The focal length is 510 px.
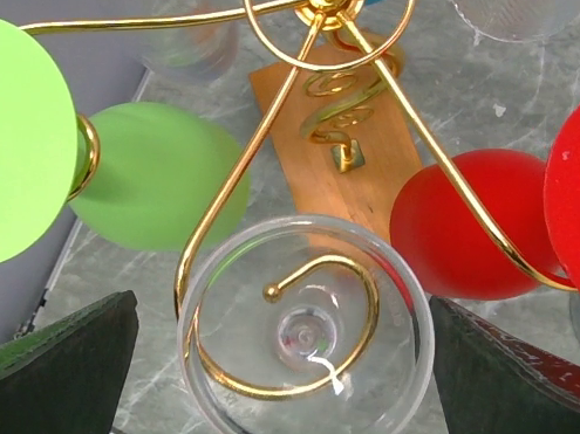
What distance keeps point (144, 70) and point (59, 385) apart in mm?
471

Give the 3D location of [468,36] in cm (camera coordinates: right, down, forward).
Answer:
(16.8, -16.9, 48.2)

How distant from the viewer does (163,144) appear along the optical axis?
8.97 inches

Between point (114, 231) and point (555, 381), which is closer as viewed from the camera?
point (555, 381)

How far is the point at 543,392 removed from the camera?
0.250 ft

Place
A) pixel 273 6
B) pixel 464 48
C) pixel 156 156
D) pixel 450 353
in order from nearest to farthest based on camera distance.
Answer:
1. pixel 450 353
2. pixel 273 6
3. pixel 156 156
4. pixel 464 48

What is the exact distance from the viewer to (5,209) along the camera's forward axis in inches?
5.85

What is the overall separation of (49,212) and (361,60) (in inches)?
4.13

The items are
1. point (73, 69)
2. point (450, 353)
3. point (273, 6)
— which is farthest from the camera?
point (73, 69)

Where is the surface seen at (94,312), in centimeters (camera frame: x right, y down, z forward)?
(-4.7, 2.3, 12.2)

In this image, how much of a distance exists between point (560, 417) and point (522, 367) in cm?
1.9

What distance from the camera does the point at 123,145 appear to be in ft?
0.703

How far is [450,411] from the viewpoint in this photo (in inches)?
4.72

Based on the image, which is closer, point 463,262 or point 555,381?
point 555,381

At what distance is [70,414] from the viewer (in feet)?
0.352

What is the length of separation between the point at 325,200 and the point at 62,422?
1.219 ft

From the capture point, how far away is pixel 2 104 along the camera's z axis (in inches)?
5.89

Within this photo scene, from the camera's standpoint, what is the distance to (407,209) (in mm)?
275

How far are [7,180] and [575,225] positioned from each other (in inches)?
6.45

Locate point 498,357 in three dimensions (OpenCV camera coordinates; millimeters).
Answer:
(40, 27, 94)

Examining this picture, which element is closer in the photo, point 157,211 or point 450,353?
point 450,353

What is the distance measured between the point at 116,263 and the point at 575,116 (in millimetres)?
446

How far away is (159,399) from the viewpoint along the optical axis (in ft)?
1.593
